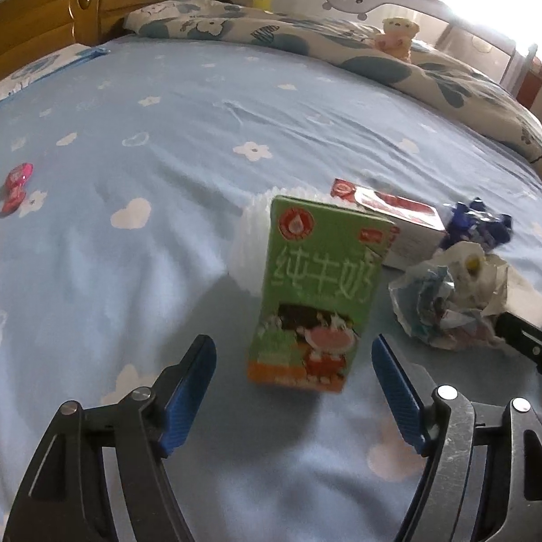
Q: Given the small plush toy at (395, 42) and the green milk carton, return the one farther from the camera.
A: The small plush toy.
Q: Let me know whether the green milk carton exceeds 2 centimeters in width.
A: Yes.
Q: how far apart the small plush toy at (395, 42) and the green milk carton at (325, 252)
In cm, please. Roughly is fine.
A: About 98 centimeters.
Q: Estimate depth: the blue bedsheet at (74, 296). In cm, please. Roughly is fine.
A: About 13 centimeters.
